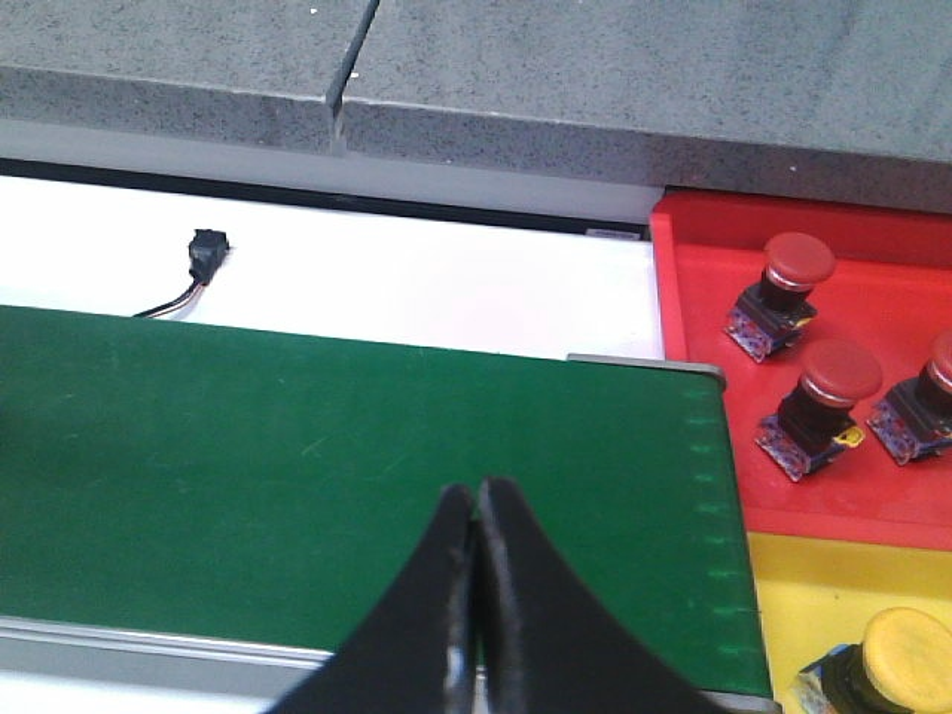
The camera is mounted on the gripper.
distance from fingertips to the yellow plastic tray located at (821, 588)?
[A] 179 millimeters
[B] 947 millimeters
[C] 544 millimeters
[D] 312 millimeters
[D]
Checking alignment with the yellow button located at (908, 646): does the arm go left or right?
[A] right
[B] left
[A]
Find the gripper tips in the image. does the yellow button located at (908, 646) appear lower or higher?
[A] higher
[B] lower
[B]
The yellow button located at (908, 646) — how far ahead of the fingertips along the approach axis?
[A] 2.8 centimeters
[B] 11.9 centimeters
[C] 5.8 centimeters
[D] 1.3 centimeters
[B]
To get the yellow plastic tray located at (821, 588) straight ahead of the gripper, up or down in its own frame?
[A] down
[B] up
[A]
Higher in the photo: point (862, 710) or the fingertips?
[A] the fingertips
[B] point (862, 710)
[A]
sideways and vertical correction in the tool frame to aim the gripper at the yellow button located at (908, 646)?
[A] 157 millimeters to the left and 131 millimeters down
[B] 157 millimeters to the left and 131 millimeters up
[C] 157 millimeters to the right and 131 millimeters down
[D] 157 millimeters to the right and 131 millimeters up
[C]
